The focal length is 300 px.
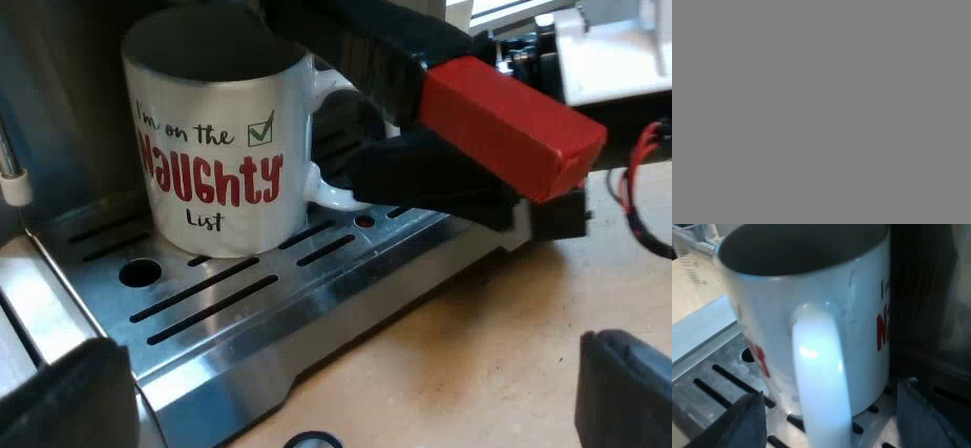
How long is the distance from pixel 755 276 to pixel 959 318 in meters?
0.111

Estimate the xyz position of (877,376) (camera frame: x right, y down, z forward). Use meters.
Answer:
(0.031, 0.022, 0.163)

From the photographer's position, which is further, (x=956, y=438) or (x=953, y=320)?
(x=953, y=320)

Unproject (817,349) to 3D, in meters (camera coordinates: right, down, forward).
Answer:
(-0.001, 0.004, 0.093)

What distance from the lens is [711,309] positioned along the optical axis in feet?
0.946

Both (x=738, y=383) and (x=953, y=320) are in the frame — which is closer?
(x=953, y=320)

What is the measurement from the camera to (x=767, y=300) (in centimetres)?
11.6

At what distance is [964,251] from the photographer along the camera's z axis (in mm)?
139

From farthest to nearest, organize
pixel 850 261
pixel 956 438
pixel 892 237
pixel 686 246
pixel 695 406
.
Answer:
pixel 686 246 → pixel 695 406 → pixel 892 237 → pixel 850 261 → pixel 956 438

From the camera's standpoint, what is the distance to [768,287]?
0.366 ft

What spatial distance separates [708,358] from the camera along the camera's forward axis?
22.5 centimetres

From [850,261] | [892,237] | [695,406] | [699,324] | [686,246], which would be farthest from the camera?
[686,246]

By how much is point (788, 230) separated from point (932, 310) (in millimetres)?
92

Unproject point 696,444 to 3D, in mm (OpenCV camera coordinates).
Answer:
(-31, 27, 76)

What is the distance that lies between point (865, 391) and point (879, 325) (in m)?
0.041

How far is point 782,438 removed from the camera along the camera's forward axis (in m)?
0.164

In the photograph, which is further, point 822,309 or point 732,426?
point 822,309

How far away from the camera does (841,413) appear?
9.8 centimetres

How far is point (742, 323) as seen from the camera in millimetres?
139

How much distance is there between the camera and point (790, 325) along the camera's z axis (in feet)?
0.395

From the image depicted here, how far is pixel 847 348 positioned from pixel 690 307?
31.9 cm

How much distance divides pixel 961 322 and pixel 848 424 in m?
0.095

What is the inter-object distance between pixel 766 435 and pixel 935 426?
6.6 cm
